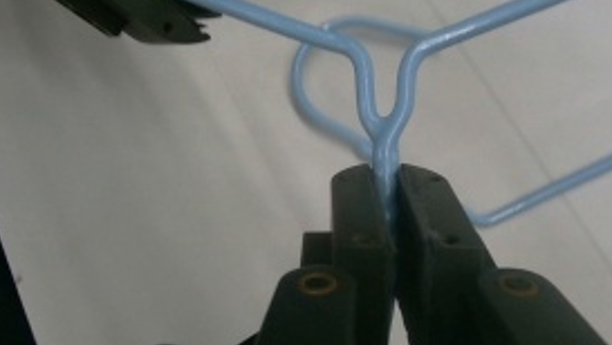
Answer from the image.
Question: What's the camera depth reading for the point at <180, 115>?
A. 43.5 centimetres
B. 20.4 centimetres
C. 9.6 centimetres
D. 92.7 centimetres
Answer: B

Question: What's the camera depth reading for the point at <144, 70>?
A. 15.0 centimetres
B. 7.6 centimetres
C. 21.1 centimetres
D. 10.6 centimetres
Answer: C

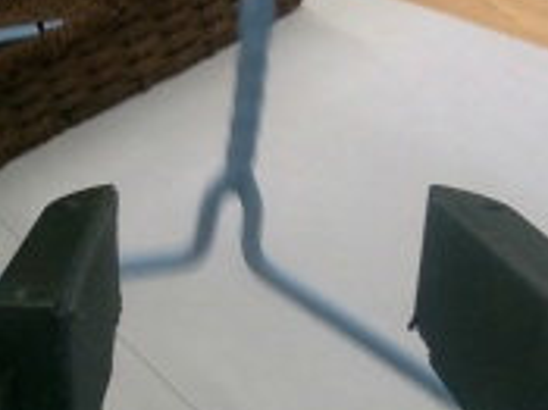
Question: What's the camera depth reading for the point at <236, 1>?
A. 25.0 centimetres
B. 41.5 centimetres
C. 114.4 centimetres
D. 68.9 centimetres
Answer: B

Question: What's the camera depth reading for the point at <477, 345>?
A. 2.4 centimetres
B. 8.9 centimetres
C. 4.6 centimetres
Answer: B

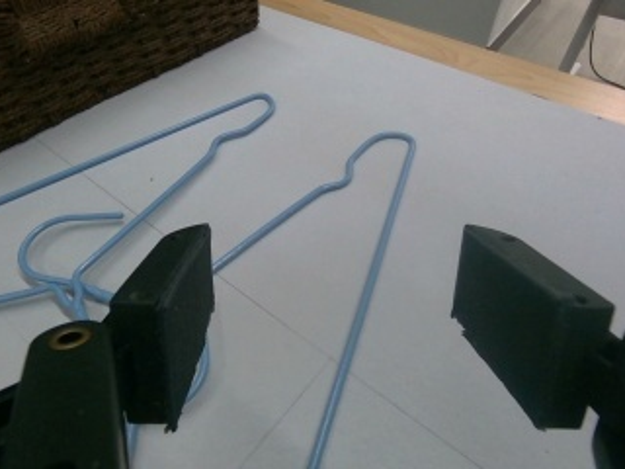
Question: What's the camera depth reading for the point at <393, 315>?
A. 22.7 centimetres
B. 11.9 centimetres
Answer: A

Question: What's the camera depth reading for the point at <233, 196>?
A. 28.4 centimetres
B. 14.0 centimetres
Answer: A

